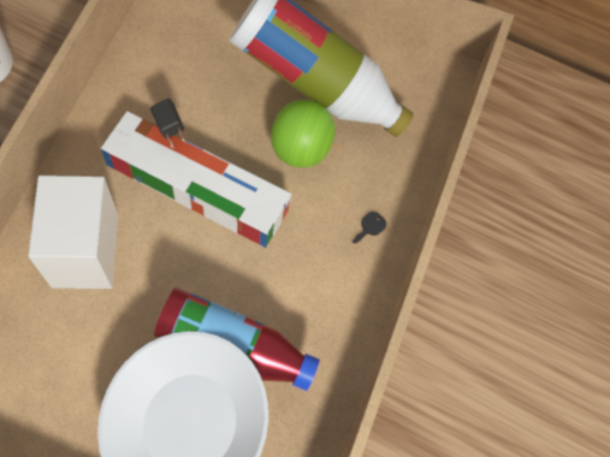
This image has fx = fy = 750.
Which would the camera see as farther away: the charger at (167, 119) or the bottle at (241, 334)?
My answer is the charger.
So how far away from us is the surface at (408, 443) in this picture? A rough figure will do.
It's 681mm away.
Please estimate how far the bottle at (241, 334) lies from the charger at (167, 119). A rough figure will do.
Roughly 229mm in a straight line.
